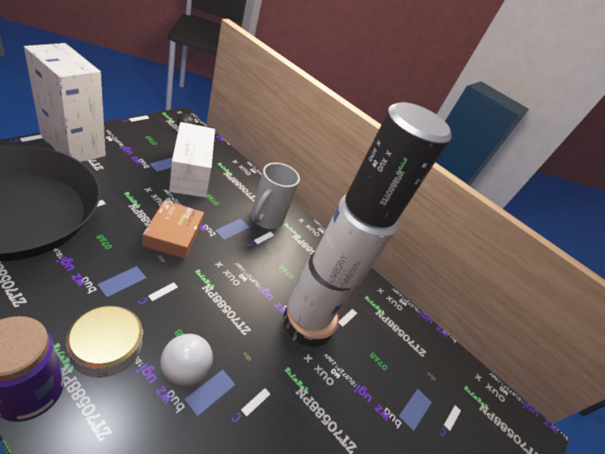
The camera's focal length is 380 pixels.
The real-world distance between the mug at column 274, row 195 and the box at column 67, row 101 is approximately 37.2 cm.
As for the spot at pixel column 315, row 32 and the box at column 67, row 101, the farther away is the spot at pixel column 315, row 32.
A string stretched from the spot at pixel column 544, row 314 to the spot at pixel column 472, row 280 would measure 12.4 cm.
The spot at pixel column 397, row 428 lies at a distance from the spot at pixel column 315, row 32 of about 260.1 cm.
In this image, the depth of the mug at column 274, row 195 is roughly 68.3 cm.
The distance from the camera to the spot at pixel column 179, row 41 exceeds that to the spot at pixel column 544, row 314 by 135.1 cm.
